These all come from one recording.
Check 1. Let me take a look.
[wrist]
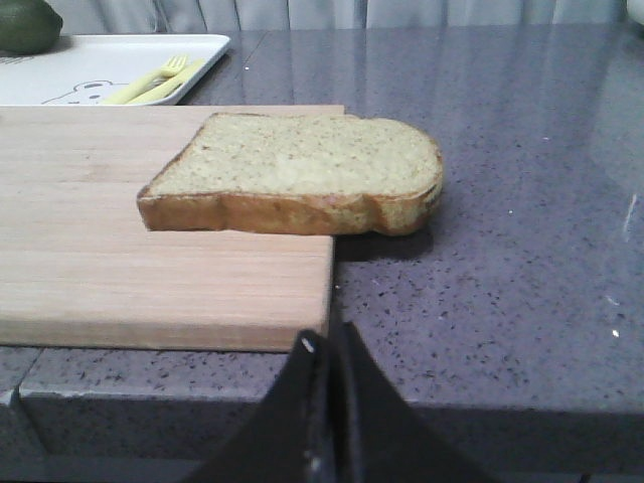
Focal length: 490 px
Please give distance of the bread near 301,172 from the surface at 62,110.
About 0.247 meters.
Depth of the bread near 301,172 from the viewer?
It's roughly 0.245 meters from the lens.
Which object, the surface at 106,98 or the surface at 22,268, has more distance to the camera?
I'd go with the surface at 106,98.
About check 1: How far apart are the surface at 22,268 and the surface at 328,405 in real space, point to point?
I'd say 0.178 meters.
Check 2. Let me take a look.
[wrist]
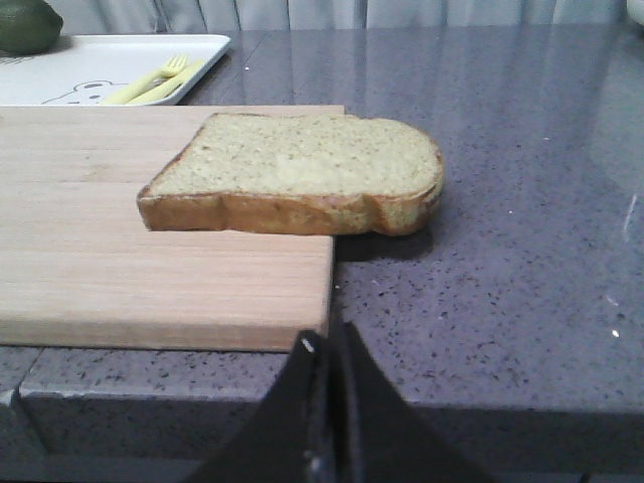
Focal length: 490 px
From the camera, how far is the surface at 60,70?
Maybe 0.543 meters.
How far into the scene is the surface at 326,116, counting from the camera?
The camera is 0.313 meters from the surface at 326,116.
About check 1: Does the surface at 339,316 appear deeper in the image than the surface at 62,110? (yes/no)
no
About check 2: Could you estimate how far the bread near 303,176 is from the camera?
Close to 0.242 meters.
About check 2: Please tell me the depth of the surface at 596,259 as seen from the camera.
0.236 meters, roughly.
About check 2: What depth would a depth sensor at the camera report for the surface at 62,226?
The depth is 0.245 meters.
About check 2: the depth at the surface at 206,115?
0.372 meters, roughly.
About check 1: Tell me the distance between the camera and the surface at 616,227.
Roughly 0.257 meters from the viewpoint.
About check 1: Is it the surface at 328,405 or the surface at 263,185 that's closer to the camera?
The surface at 328,405 is closest.
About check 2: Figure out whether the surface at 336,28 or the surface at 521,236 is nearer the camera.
The surface at 521,236 is nearer the lens.
